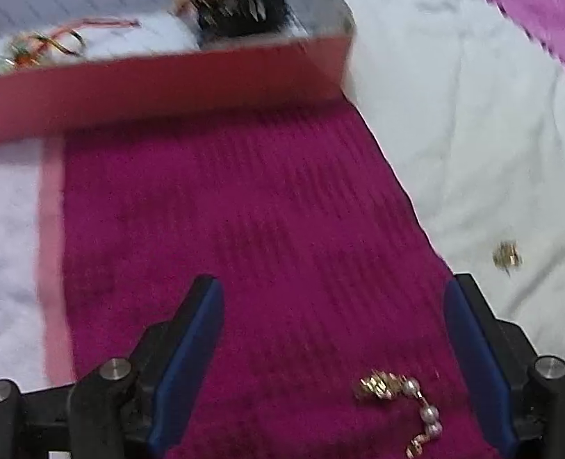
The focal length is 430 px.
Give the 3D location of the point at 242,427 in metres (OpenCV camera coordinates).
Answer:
(-0.017, 0.077, 0.152)

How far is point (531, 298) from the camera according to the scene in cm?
19.4

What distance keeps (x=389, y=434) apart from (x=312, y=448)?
1.28 inches

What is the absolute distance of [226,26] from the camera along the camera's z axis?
258 mm

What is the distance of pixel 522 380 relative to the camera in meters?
0.07

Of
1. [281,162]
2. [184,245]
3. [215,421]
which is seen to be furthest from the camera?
[281,162]

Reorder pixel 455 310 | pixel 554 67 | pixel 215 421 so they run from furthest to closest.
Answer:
1. pixel 554 67
2. pixel 215 421
3. pixel 455 310

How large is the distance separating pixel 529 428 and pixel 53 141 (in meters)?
0.24

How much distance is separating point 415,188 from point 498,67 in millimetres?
186

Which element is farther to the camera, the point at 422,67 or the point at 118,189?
the point at 422,67

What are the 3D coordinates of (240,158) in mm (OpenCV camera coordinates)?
(-22, -36, 218)

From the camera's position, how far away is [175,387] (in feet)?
0.26

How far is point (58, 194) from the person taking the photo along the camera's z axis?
0.19m

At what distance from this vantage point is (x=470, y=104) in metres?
0.27

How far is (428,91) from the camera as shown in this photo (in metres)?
0.28

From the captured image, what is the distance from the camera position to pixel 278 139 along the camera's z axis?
0.23m

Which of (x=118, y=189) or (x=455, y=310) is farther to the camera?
(x=118, y=189)

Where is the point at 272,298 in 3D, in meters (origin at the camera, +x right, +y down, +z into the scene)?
(-0.005, 0.030, 0.180)

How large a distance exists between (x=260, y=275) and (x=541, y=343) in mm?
142

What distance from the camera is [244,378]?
0.16 m

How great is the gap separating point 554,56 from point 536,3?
0.602 feet

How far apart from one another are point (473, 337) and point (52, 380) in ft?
0.50
